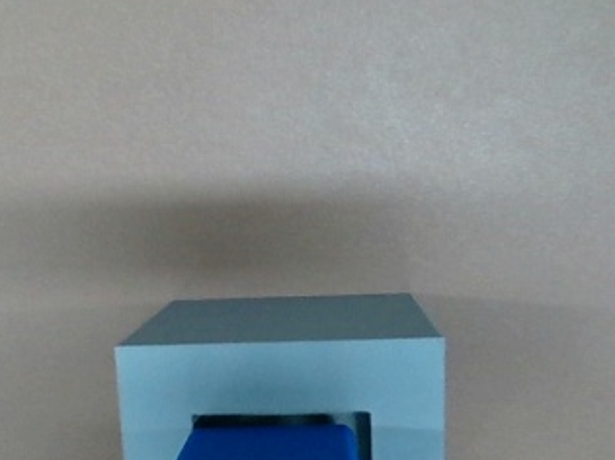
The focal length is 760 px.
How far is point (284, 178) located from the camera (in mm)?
280

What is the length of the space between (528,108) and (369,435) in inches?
5.37

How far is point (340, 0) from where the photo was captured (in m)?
0.28

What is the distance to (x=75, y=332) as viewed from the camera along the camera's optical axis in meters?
0.28

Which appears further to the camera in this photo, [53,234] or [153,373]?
[53,234]

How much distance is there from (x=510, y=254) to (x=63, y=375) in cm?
17.6

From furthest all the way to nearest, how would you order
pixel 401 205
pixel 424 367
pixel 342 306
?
pixel 401 205
pixel 342 306
pixel 424 367

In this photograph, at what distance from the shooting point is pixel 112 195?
0.28 meters

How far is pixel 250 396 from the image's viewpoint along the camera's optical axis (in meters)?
0.20

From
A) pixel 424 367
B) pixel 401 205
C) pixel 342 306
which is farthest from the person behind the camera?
pixel 401 205

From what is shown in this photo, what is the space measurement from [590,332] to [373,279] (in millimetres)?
85

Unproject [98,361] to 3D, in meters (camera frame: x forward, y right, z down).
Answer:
(0.285, -0.080, 0.051)

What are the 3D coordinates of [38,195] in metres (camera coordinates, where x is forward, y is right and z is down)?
(0.282, -0.100, -0.012)

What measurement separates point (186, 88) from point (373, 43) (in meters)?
0.07

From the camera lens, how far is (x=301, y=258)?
28.1 cm

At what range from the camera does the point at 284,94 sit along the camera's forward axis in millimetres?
278

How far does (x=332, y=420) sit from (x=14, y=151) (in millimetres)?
159

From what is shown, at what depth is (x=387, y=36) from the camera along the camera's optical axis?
0.28 m

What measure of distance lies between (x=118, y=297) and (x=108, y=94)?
2.92 inches

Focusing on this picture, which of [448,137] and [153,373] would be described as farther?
[448,137]

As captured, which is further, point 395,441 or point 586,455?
point 586,455

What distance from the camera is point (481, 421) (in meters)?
0.28

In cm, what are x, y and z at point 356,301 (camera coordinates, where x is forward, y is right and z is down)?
(26.7, 1.7, 2.6)
